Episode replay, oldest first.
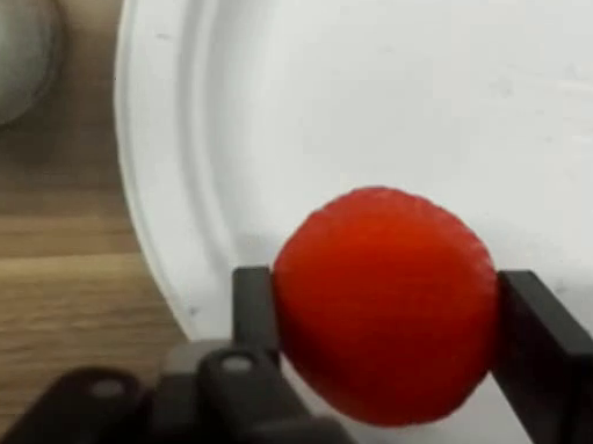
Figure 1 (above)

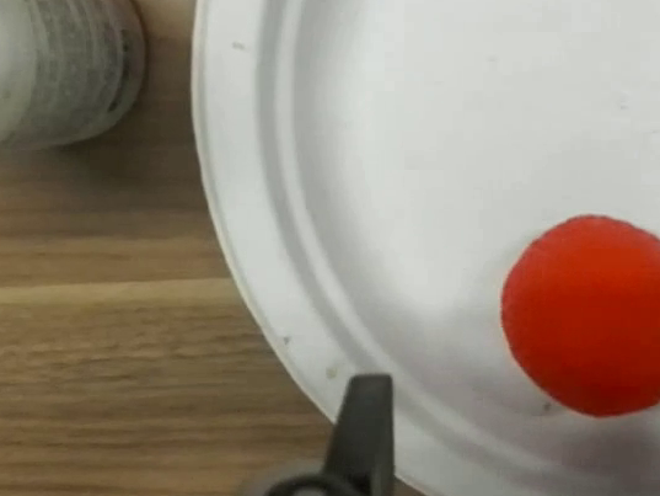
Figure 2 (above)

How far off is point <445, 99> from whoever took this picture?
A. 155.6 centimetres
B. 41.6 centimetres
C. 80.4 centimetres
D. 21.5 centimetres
D
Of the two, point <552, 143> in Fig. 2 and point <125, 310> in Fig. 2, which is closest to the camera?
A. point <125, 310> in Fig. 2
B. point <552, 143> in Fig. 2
B
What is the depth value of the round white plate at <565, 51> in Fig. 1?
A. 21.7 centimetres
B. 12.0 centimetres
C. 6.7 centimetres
A
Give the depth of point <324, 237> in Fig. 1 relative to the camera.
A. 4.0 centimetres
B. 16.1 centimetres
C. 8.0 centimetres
B
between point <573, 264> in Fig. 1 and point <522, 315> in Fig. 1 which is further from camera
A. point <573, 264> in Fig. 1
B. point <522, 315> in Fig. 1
A
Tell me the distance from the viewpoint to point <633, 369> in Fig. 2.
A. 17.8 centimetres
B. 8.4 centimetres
A
